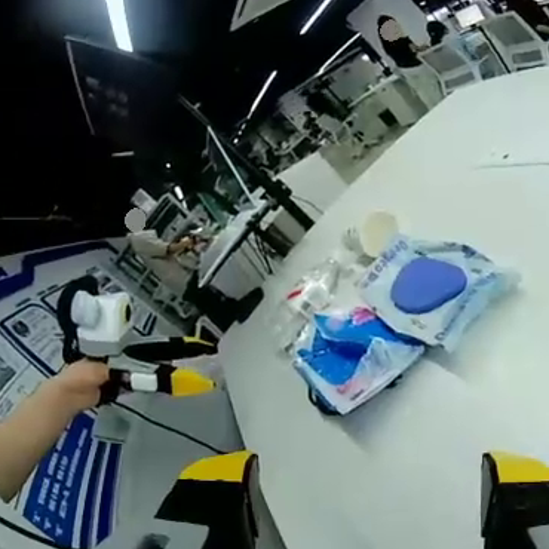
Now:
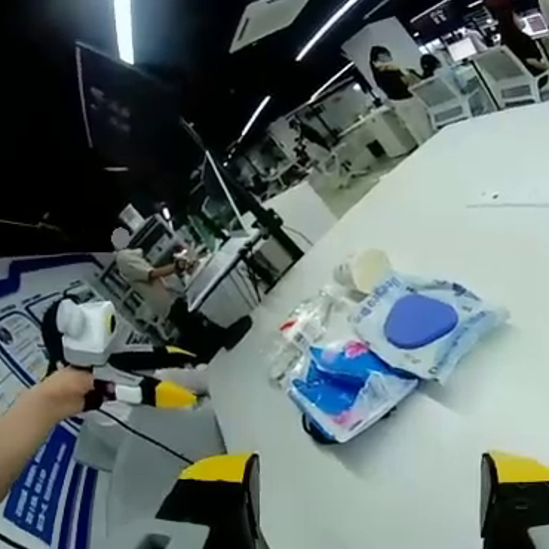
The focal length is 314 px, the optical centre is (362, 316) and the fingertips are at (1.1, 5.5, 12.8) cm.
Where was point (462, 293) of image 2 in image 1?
[471, 254]
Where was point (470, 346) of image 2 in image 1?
[479, 310]
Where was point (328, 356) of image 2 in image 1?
[334, 324]
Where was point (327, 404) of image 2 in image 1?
[331, 374]
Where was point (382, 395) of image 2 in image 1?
[385, 363]
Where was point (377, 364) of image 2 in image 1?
[383, 330]
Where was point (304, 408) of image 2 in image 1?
[309, 379]
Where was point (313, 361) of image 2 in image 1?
[318, 329]
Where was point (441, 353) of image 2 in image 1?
[448, 318]
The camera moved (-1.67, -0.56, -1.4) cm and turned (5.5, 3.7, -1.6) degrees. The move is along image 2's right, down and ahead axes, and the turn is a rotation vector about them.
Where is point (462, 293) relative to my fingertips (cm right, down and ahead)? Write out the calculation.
Match in image 1: (471, 254)
Lens distortion: too large to triangulate
Depth by eye: about 35.1 cm
Right of the camera: about 11.5 cm
Down from the camera: about -2.7 cm
Offset = (right, down, depth) - fingertips = (11.5, -2.7, 35.1) - (1.1, 5.5, 12.8) = (10.4, -8.2, 22.3) cm
Between the fingers? no
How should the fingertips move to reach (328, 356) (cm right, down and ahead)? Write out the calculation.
Match in image 1: (334, 324)
Lens distortion: small
Corrected for the turn = (334, 324) rotated by (-5.5, -3.7, 1.6) degrees = (312, 353)
Shift in x = 312 - 328 = -16 px
Pixels from centre = 312 - 362 = -50 px
Depth = (focal length * move right - pixels from centre * move ahead) / shift = (314 * (-1.67) - (-50) * (-1.4)) / (-16) = (-524.38 - 70) / (-16) = -594.38 / (-16) = 37.1 cm
Right of the camera = (x - centre x) * depth / focal length = (328 - 362) * 37.1 / 314 = -4.0 cm
Down from the camera = (y - centre y) * depth / focal length = (356 - 316) * 37.1 / 314 = 4.7 cm
Offset = (right, down, depth) - fingertips = (-4.0, 4.7, 37.1) - (1.1, 5.5, 12.8) = (-5.1, -0.8, 24.3) cm
Between the fingers? no
